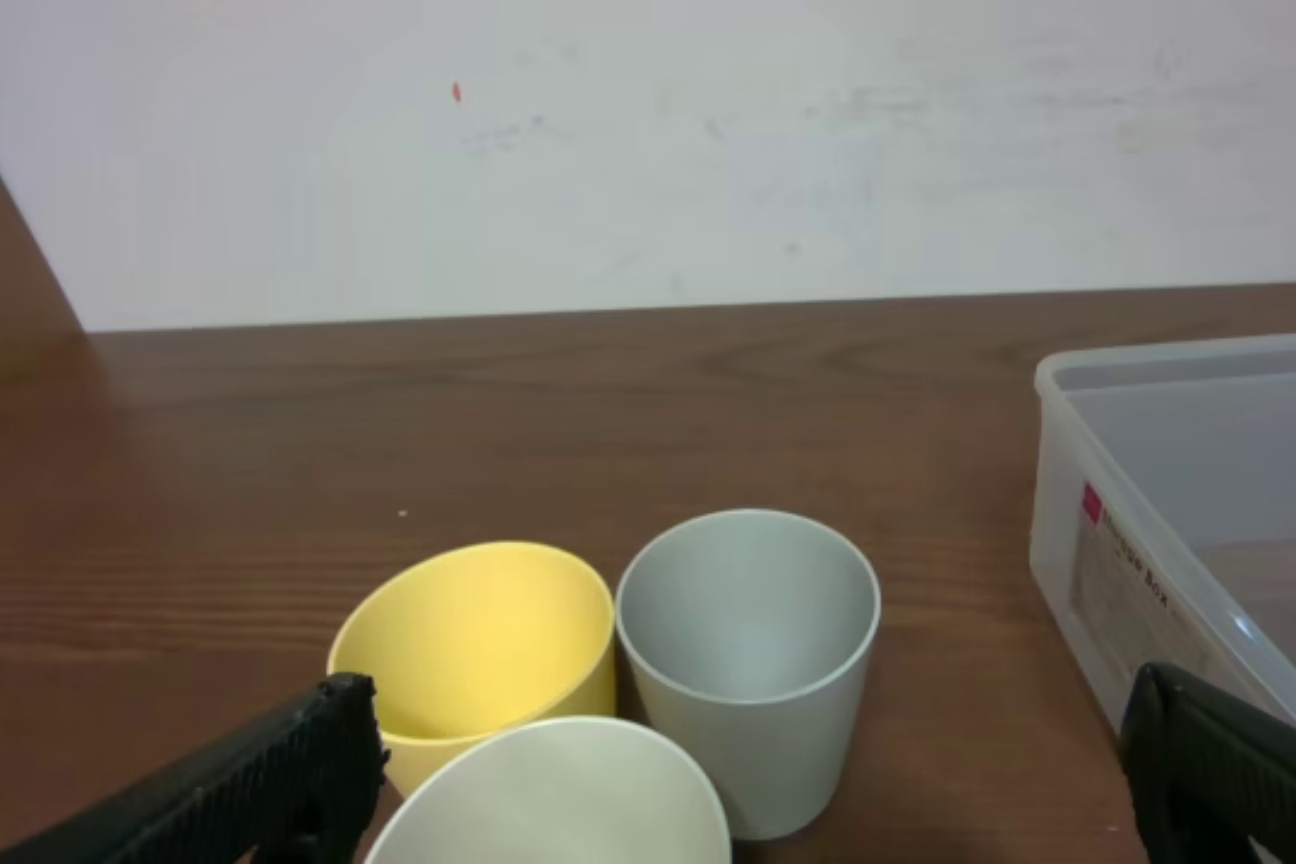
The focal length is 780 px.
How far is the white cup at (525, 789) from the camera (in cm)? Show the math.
Real size: about 6.6 cm
Opposite edges: (418, 789), (711, 789)
Size in pixels = 711 - 418 = 293 px
Depth = focal length * real size / size in pixels = 780 * 6.6 / 293 = 17.6 cm
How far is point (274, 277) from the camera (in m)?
0.593
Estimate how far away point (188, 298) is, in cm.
60.4
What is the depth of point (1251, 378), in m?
0.302
